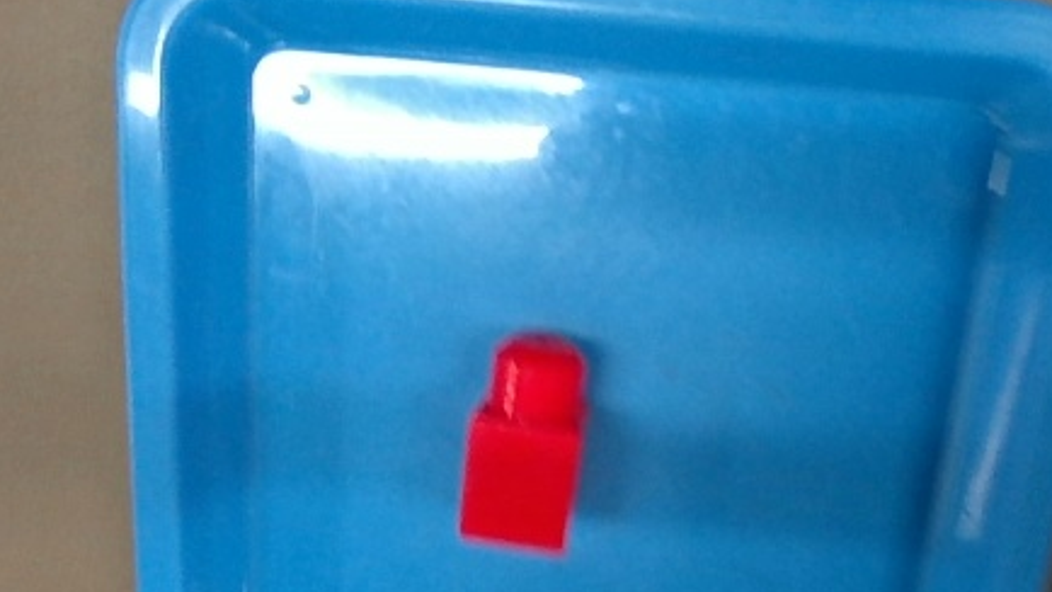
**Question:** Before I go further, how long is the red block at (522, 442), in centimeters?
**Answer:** 6.2 centimeters.

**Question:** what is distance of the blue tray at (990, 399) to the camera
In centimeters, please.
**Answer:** 26.8 centimeters.

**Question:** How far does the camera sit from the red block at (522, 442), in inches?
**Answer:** 10.2 inches.

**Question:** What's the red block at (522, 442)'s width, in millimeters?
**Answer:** 31 millimeters.

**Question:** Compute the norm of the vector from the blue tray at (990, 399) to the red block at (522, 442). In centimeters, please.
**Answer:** 13.4 centimeters.

